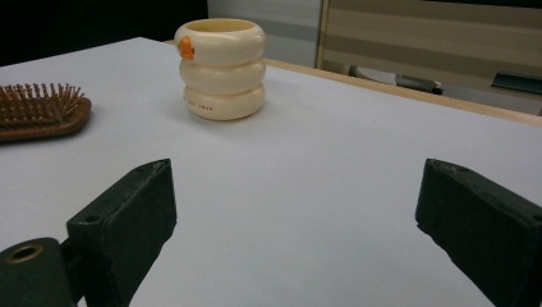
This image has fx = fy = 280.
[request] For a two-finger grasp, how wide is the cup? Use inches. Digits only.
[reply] 3.8
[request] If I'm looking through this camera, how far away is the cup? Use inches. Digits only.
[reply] 11.6
